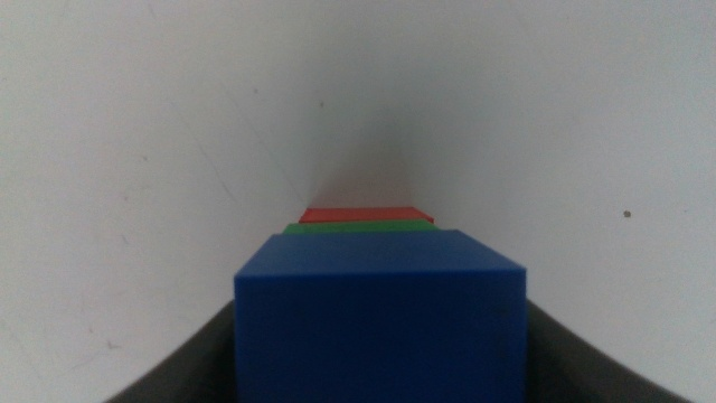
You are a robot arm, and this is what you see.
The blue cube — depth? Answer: approximately 9 cm
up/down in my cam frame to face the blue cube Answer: up
